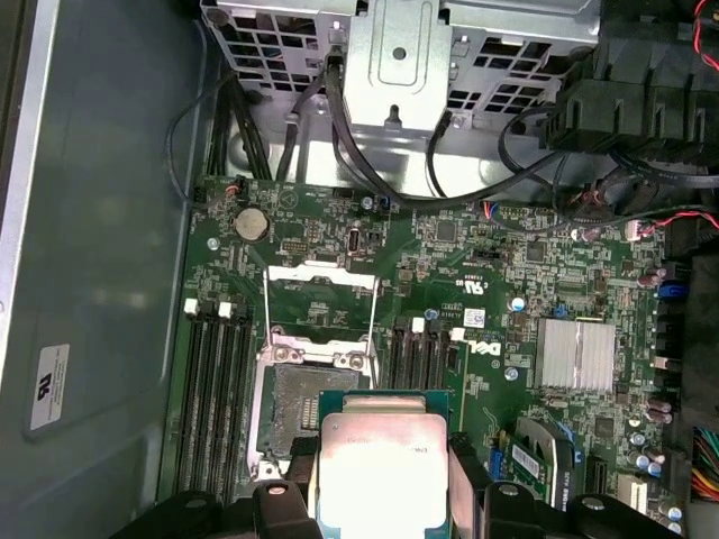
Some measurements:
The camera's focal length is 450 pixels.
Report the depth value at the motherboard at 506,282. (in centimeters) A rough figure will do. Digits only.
28
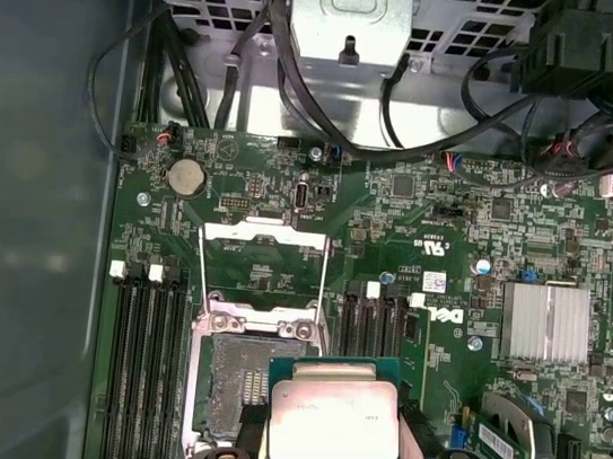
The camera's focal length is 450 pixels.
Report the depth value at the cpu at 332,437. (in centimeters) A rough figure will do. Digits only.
14
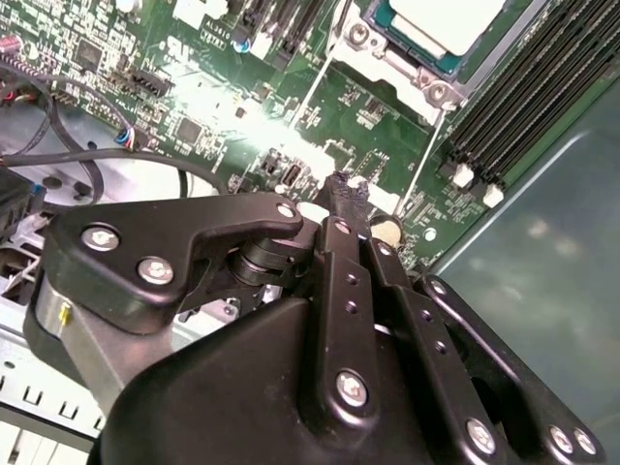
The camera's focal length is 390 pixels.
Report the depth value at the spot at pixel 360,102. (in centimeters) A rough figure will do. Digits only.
19
